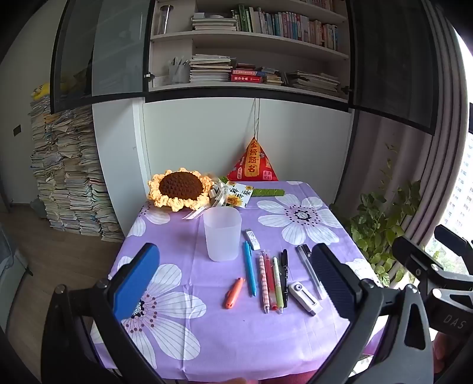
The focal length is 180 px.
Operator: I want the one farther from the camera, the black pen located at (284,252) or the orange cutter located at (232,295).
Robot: black pen
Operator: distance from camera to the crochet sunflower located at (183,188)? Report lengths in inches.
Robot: 19.3
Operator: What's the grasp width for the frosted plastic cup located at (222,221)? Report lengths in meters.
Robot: 0.066
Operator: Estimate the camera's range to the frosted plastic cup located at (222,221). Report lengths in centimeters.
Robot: 36.6
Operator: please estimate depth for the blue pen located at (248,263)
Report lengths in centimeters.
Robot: 34.8
